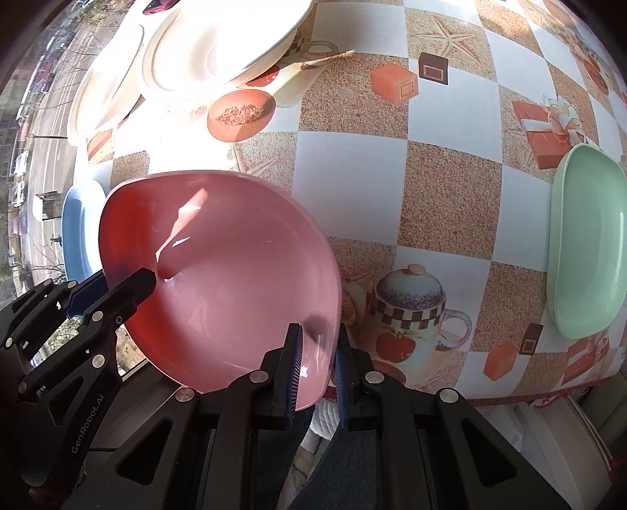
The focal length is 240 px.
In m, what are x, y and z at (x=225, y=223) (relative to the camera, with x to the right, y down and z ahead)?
(-0.050, -0.025, 0.127)

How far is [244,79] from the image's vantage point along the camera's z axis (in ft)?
0.49

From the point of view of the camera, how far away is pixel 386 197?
0.503 ft

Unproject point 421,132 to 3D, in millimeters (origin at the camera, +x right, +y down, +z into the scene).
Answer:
(73, -94, 137)

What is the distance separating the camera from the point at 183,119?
0.17m

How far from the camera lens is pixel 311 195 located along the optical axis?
0.16 m

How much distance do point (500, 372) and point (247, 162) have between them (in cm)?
28.4

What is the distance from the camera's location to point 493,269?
14.7cm

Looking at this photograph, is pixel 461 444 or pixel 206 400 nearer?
pixel 461 444

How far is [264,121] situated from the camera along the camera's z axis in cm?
15.5

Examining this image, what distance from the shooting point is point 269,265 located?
134mm

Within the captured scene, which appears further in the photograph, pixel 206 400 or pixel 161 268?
pixel 161 268

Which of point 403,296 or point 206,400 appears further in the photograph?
point 403,296

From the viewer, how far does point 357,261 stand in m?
0.17

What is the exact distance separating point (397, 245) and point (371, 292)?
0.04m

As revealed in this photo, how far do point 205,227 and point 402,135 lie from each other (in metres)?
0.14

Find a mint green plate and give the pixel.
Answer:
[588, 251]
